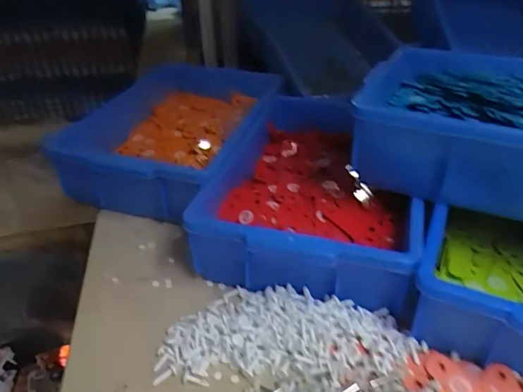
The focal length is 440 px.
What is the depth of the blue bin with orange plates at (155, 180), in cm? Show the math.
Endpoints: (81, 202), (279, 76)
Actual span ≈ 35.7 cm
Apparent span = sqrt((279 - 81)^2 + (202 - 76)^2) = 235 px
Distance = focal length * actual span / apparent span = 440 * 35.7 / 235 = 66.8 cm
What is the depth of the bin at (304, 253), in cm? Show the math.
Endpoints: (182, 216), (423, 216)
Actual span ≈ 32.1 cm
Apparent span = 423 - 182 = 241 px
Distance = focal length * actual span / apparent span = 440 * 32.1 / 241 = 58.6 cm
